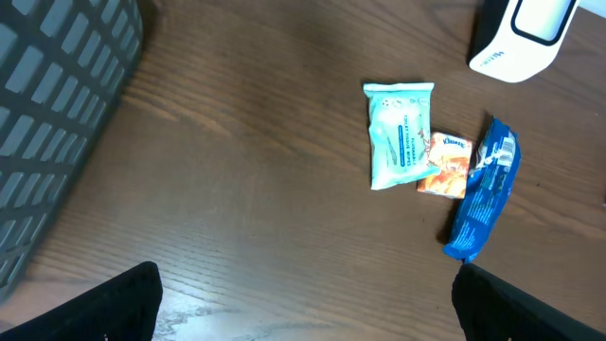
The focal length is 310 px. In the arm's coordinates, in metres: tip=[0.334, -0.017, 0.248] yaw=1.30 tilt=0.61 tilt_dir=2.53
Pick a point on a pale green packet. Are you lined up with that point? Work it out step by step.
Pale green packet: pixel (399, 108)
Going straight down, the gripper lands at: (251, 226)
Gap right in the image ≈ 0.167 m
Gap up in the image ≈ 0.141 m
Image right, in the arm's axes = (cos(yaw), sin(yaw)) = (cos(1.30), sin(1.30)) = (0.267, 0.964)
Image up, in the arm's axes = (-sin(yaw), cos(yaw)) = (-0.964, 0.267)
Move = gap right × image right + gap up × image up = 0.167 × (0.267, 0.964) + 0.141 × (-0.964, 0.267) = (-0.091, 0.199) m
Goal = tip + move = (0.334, -0.017) + (-0.091, 0.199) = (0.243, 0.182) m
Length of the move = √((-0.091)² + 0.199²) = 0.219 m
Lined up (within 0.02 m)? 0.219 ≥ 0.02, so no
